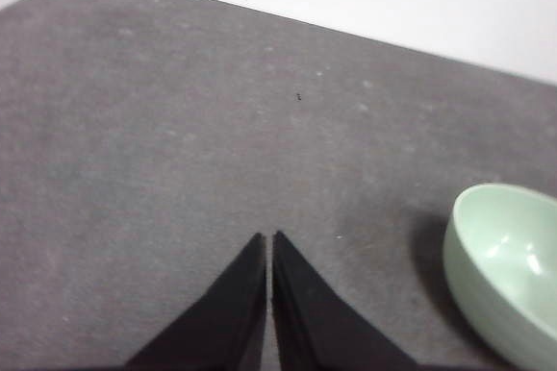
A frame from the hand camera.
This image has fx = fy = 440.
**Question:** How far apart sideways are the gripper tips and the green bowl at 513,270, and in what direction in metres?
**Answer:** right by 0.170

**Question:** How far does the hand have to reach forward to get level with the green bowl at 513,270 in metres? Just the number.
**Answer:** 0.152

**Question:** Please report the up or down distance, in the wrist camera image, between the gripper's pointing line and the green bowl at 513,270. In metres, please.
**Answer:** down by 0.122

